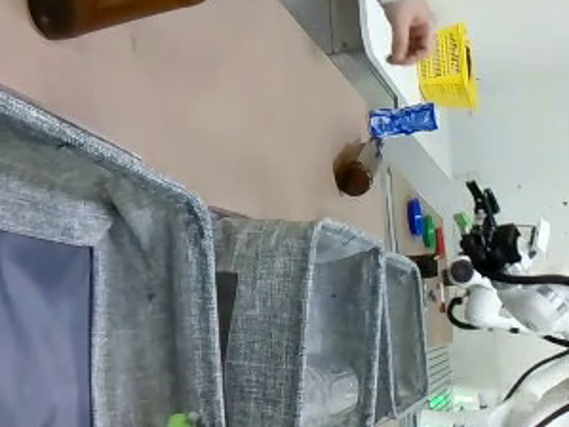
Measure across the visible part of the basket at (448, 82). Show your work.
Actual size ≈ 28.9 cm
Opposite edges: (439, 30), (451, 108)
Apparent size = √((451 − 439)² + (108 − 30)²) = 79 px
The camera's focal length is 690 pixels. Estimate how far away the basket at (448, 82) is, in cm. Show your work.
Depth = focal length × actual size ÷ apparent size = 690 × 28.9 ÷ 79 = 252.4 cm
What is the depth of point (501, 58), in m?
3.42
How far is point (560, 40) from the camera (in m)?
3.20
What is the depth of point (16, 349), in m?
0.34
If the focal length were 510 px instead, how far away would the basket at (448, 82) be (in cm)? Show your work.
Depth = focal length × actual size ÷ apparent size = 510 × 28.9 ÷ 79 = 186.6 cm
